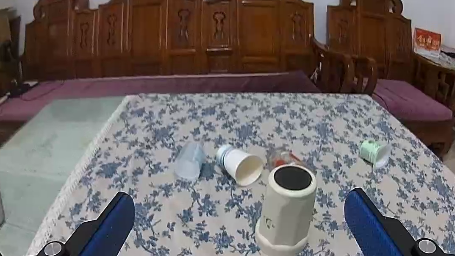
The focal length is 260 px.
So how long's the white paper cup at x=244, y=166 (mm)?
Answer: 101 mm
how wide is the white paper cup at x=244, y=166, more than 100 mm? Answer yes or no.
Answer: no
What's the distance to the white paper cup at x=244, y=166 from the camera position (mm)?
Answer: 524 mm
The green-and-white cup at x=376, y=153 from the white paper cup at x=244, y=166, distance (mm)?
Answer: 317 mm
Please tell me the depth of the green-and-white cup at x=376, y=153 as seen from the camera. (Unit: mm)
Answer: 558 mm
